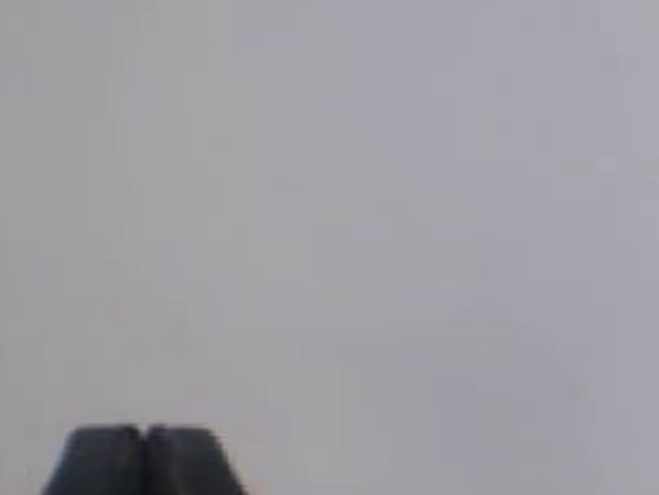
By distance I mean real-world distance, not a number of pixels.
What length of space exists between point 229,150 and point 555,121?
181 millimetres

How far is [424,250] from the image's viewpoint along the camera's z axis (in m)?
0.72

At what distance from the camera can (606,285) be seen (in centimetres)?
75.9

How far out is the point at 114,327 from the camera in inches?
27.29

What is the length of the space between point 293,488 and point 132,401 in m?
0.11

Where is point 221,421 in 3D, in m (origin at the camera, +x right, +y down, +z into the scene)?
(-0.062, 0.100, 0.726)

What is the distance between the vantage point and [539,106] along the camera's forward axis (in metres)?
0.71

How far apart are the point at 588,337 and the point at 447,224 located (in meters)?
0.11

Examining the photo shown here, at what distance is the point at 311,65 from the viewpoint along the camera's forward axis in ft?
2.22

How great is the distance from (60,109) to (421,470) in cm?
30.4

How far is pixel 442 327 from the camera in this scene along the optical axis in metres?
0.74

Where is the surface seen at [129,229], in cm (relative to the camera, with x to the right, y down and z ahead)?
(-10.8, -0.9, 67.9)

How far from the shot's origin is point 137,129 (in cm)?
66.3

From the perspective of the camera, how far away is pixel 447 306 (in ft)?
2.42

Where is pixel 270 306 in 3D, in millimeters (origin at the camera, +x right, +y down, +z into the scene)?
(-33, 33, 713)

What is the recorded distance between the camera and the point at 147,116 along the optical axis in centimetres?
66.2
